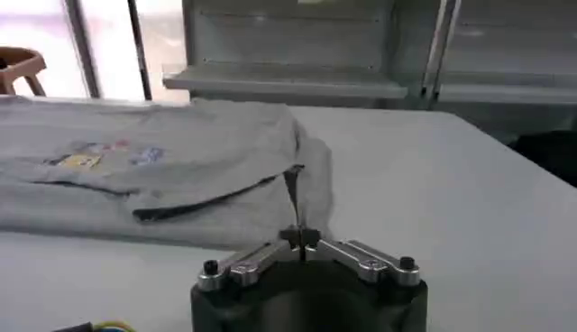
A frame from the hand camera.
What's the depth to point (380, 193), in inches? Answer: 12.1 in.
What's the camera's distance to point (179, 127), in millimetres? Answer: 467 mm.
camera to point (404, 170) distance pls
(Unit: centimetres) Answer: 35.6 cm.
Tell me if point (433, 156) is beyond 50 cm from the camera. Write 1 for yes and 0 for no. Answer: 0
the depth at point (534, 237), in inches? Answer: 9.9 in.
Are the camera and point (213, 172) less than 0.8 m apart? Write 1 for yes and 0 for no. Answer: 1
